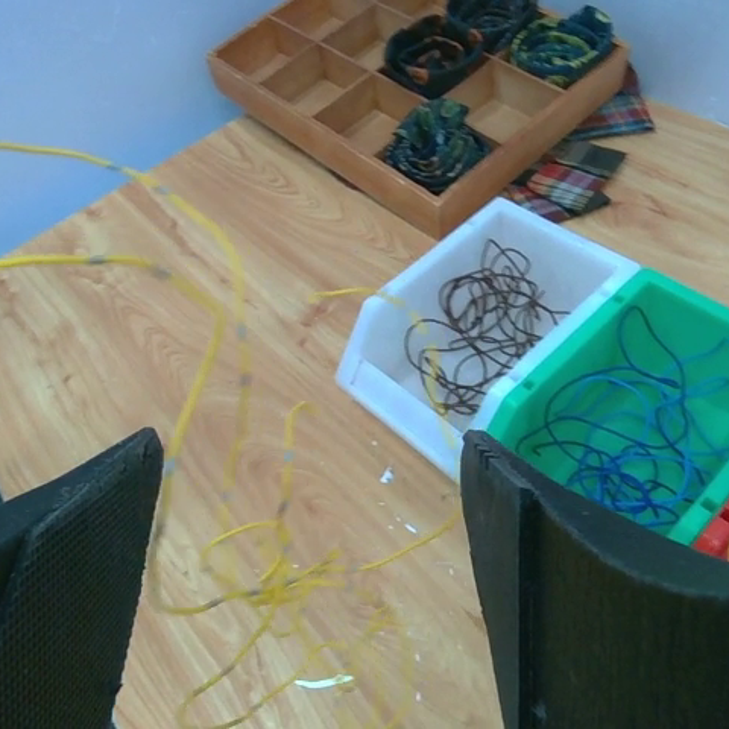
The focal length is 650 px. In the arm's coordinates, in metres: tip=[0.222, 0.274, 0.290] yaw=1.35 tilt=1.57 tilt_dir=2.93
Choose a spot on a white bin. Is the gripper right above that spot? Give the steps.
White bin: pixel (579, 272)
Going straight down, the gripper lands at: (406, 715)
Gap right in the image ≈ 0.141 m
Gap up in the image ≈ 0.258 m
Image right, in the arm's axes = (cos(yaw), sin(yaw)) = (cos(1.35), sin(1.35)) = (0.219, 0.976)
Image up, in the arm's axes = (-sin(yaw), cos(yaw)) = (-0.976, 0.219)
Move = gap right · image right + gap up · image up = 0.141 · (0.219, 0.976) + 0.258 · (-0.976, 0.219) = (-0.221, 0.194) m
Goal = tip + move = (0.222, 0.274) + (-0.221, 0.194) = (0.001, 0.468) m
Distance to move = √((-0.221)² + 0.194²) = 0.294 m
Lined up (within 0.02 m)? 0.294 ≥ 0.02, so no
